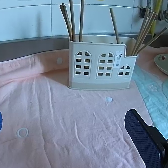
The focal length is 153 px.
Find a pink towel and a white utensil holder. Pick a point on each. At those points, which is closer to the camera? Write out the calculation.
Pink towel: at (62, 142), depth ≈ 27.6 cm
White utensil holder: at (101, 68), depth ≈ 40.1 cm
Comparison: 27.6 < 40.1
Closer to the camera: pink towel
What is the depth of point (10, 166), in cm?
21.8
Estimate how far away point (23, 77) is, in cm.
47.1
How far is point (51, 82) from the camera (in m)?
0.46
